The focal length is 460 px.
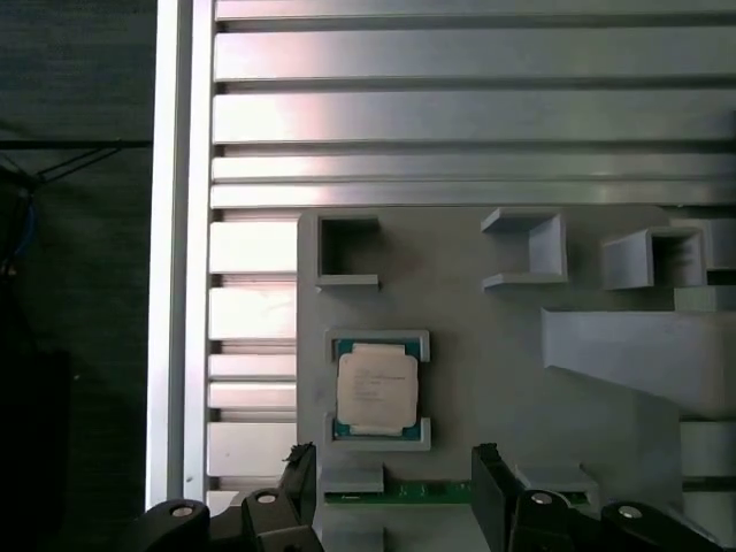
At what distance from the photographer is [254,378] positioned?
27.2cm

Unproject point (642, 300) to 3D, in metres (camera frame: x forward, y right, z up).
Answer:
(0.262, 0.160, -0.012)

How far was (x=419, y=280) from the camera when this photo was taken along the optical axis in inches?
10.43

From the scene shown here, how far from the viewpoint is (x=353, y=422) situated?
0.246 metres

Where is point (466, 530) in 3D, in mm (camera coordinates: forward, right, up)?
(255, 57, -141)

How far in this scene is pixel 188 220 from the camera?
0.280 m

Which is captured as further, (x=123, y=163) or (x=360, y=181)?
(x=123, y=163)

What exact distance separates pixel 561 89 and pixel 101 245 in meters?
1.169

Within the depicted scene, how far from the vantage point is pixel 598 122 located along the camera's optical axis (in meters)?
0.274

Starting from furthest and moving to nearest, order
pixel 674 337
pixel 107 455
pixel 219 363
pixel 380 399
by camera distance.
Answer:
pixel 107 455, pixel 219 363, pixel 380 399, pixel 674 337

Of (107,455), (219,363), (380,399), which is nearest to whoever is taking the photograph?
(380,399)

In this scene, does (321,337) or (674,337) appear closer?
(674,337)

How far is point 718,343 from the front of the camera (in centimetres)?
12.3

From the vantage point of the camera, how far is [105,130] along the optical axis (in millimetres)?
1178

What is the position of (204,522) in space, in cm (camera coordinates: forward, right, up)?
(10.0, -3.6, -5.3)

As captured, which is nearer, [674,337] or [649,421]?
[674,337]

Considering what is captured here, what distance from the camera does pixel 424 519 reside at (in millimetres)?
256

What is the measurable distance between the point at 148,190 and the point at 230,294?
101.9 cm

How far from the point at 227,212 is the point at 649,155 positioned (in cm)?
25.8

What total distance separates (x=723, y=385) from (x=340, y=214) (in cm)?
16.7

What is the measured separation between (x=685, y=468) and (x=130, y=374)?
1.146 m

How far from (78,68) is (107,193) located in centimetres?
35.8

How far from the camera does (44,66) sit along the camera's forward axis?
1.197m
